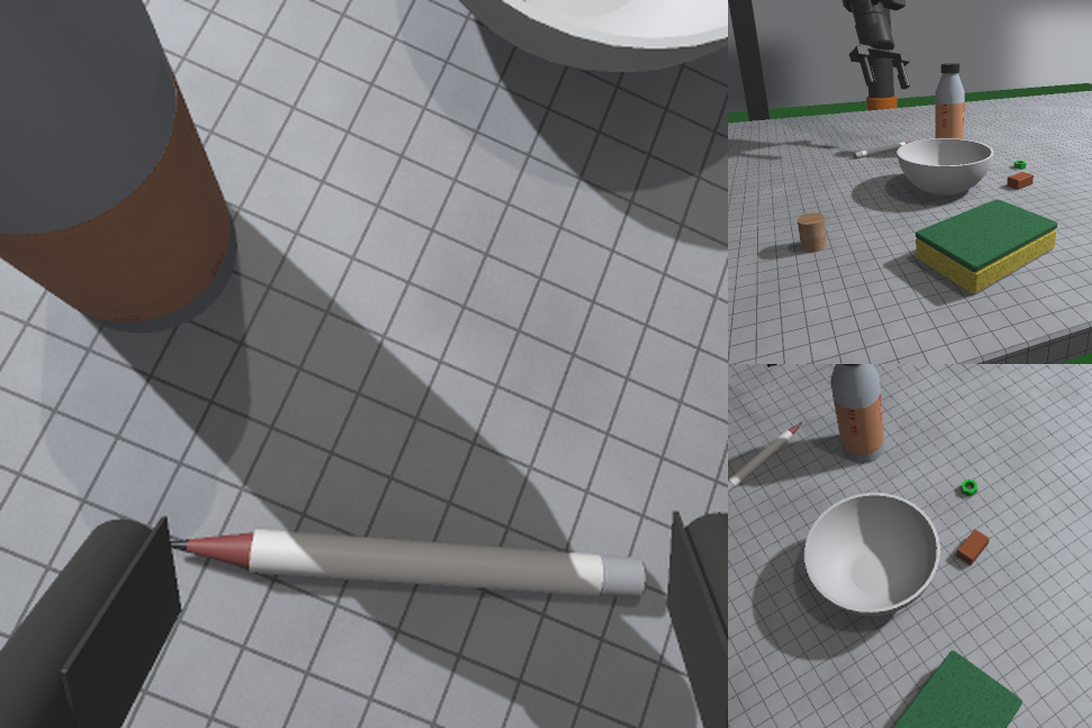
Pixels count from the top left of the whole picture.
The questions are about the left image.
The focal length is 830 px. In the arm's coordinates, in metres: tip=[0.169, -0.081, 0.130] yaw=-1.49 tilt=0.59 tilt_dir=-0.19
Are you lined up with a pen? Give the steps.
Pen: at (425, 563)
Spot straight below the gripper: (383, 528)
Error right in the image ≈ 0.010 m
Error up in the image ≈ -0.009 m
Image right, in the arm's axes = (cos(yaw), sin(yaw)) = (cos(-1.49), sin(-1.49)) = (0.081, -0.997)
Image up, in the arm's axes = (-sin(yaw), cos(yaw)) = (0.997, 0.081)
Move = error right · image right + error up · image up = 0.010 · (0.081, -0.997) + (-0.009) · (0.997, 0.081) = (-0.008, -0.011) m
Goal = tip + move = (0.169, -0.081) + (-0.008, -0.011) = (0.161, -0.092) m
Length of the move = √((-0.008)² + (-0.011)²) = 0.014 m
Lined up (within 0.02 m)? 0.014 < 0.02, so yes
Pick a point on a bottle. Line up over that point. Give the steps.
Bottle: at (30, 90)
Spot straight below the gripper: (383, 528)
Error right in the image ≈ -0.053 m
Error up in the image ≈ 0.061 m
Image right, in the arm's axes = (cos(yaw), sin(yaw)) = (cos(-1.49), sin(-1.49)) = (0.081, -0.997)
Image up, in the arm's axes = (-sin(yaw), cos(yaw)) = (0.997, 0.081)
Move = error right · image right + error up · image up = -0.053 · (0.081, -0.997) + 0.061 · (0.997, 0.081) = (0.057, 0.058) m
Goal = tip + move = (0.169, -0.081) + (0.057, 0.058) = (0.226, -0.023) m
Length of the move = √(0.057² + 0.058²) = 0.081 m
Lined up already (within 0.02 m)? 0.081 ≥ 0.02, so no
